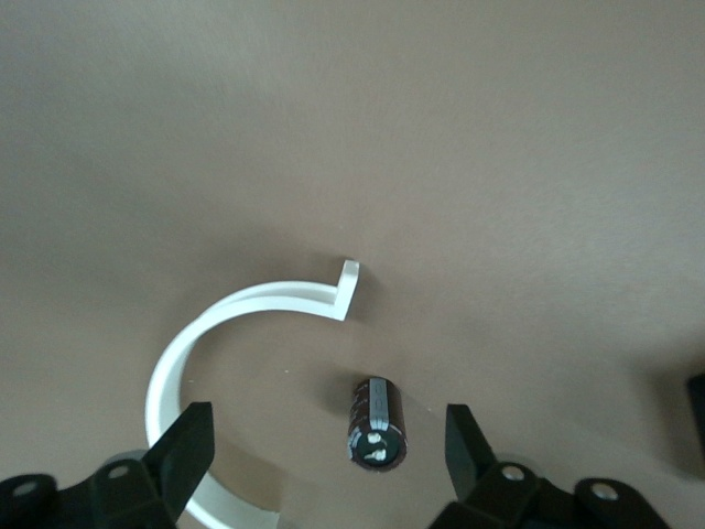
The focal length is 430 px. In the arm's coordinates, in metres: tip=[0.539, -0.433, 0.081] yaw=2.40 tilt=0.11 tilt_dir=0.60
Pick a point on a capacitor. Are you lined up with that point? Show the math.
Capacitor: at (378, 430)
Going straight down, the gripper lands at: (341, 350)
Error right in the picture ~ 0.020 m
Error up in the picture ~ -0.020 m
Picture right, in the arm's axes = (cos(yaw), sin(yaw)) = (cos(2.40), sin(2.40)) = (-0.737, 0.675)
Picture up, in the arm's axes = (-sin(yaw), cos(yaw)) = (-0.675, -0.737)
Move = error right * picture right + error up * picture up = 0.020 * (-0.737, 0.675) + (-0.020) * (-0.675, -0.737) = (-0.001, 0.028) m
Goal = tip + move = (0.539, -0.433) + (-0.001, 0.028) = (0.538, -0.405) m
Distance to move = sqrt((-0.001)**2 + 0.028**2) = 0.028 m
Lined up (within 0.02 m)? 0.028 >= 0.02, so no
